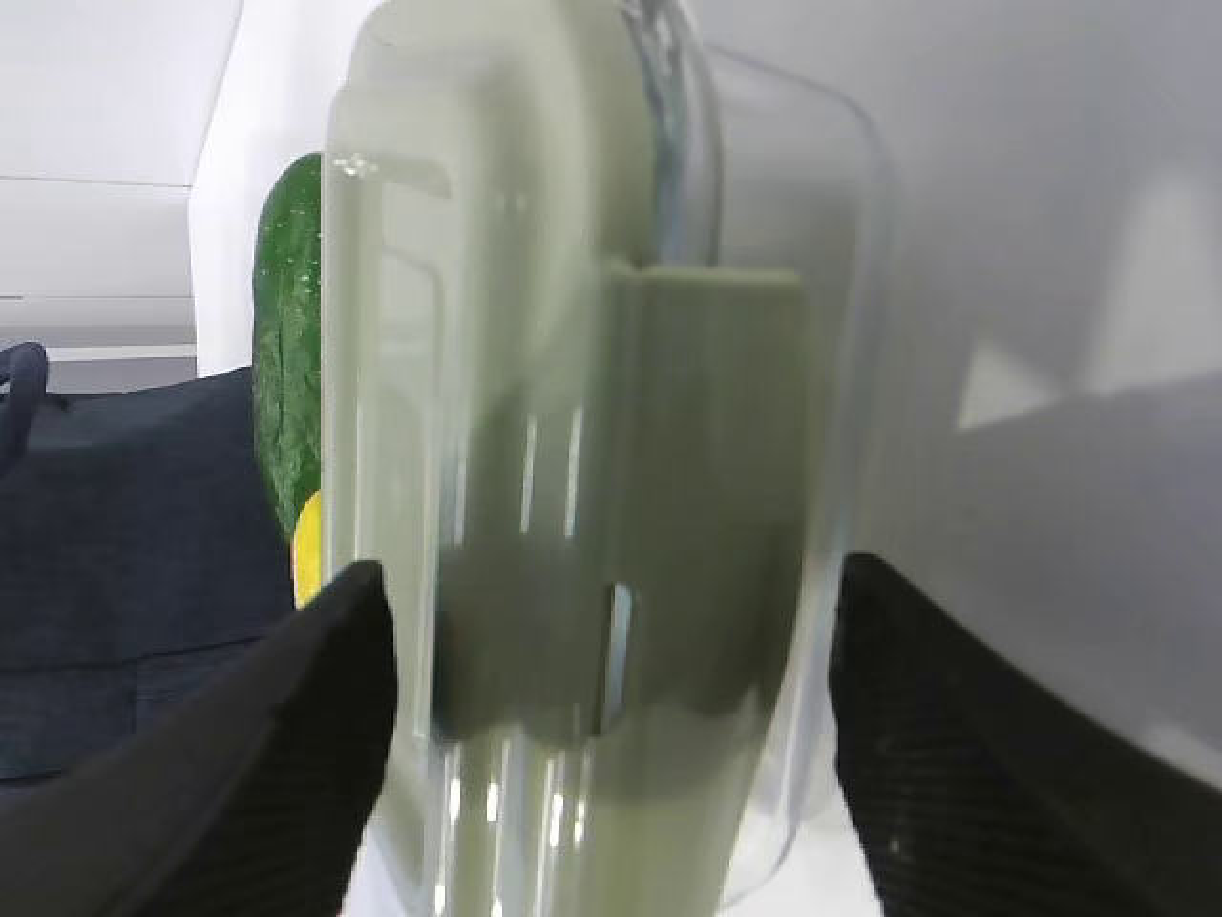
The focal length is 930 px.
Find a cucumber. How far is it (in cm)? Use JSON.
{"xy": [291, 224], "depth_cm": 32.9}
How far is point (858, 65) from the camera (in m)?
0.134
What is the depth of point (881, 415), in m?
0.134
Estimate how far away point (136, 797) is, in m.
0.069
